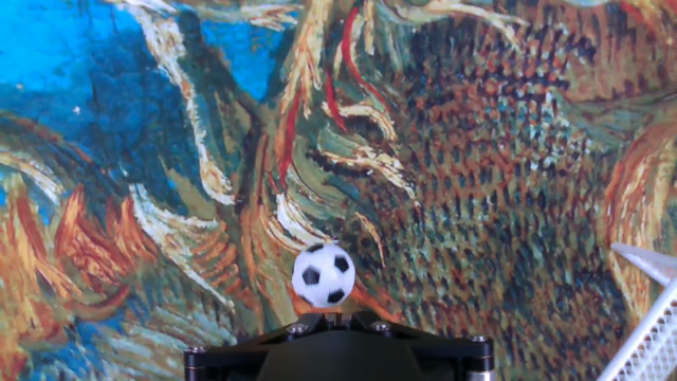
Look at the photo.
(1) Determine the distance from the spot at (x=143, y=54) to the spot at (x=213, y=194). [meters]
Solution: 0.087
(2) what depth is the spot at (x=143, y=54) at
[meters]
Solution: 0.270
(3) How far apart, point to point, are the spot at (x=629, y=360) and the spot at (x=219, y=189) in meters?
Solution: 0.224
